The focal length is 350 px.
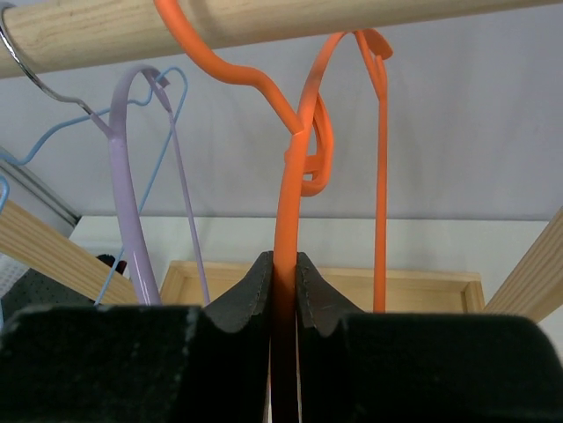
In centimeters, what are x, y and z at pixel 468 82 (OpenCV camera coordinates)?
(23.3, -14.7, 44.8)

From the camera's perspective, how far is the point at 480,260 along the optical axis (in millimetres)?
617

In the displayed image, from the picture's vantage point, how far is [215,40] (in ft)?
0.48

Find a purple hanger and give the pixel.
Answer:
[130, 211]

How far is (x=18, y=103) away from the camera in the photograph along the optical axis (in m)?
0.64

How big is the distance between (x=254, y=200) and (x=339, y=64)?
14.13 inches

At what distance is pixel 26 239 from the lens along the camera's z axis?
0.39 meters

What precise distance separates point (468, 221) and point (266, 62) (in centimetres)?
47.6

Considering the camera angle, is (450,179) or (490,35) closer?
(490,35)

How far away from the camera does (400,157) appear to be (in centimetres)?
56.9

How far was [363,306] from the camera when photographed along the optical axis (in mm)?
615

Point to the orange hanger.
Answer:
(287, 203)

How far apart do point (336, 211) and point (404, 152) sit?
7.99 inches

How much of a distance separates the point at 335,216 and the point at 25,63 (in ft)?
2.01

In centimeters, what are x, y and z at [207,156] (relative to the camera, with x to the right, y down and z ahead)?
(-14.3, -8.0, 65.1)

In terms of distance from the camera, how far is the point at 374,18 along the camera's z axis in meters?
0.13

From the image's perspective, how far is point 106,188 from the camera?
2.712ft

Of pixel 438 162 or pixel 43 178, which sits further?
pixel 43 178

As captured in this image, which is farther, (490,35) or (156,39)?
(490,35)
